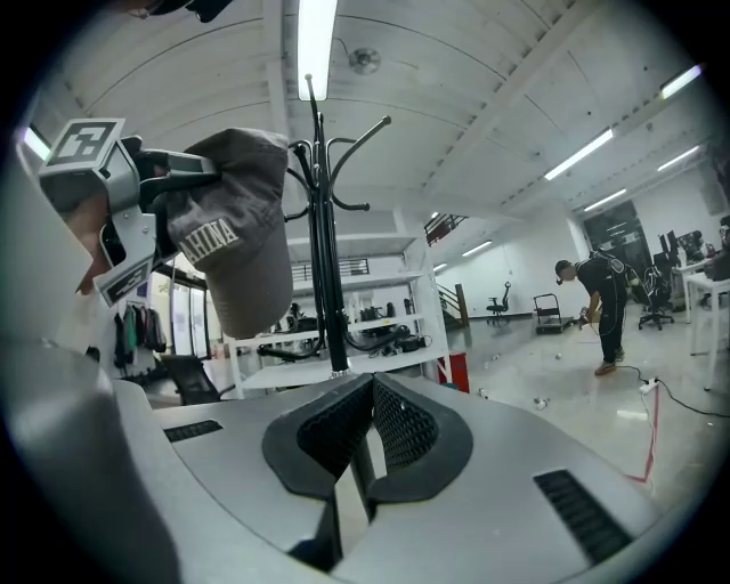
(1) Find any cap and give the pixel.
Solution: (x=234, y=229)
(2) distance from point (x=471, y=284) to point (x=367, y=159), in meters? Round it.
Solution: 4.4m.
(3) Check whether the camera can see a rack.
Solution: Yes.
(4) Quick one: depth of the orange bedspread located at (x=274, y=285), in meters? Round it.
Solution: No orange bedspread in view, so I can't say.
